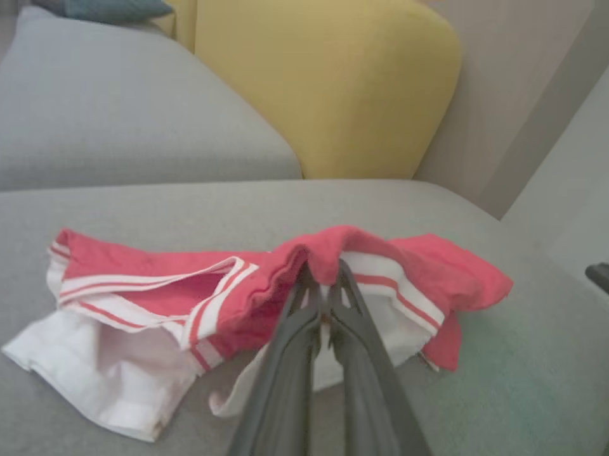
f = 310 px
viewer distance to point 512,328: 34 cm
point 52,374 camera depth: 17 cm
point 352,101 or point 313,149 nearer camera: point 352,101
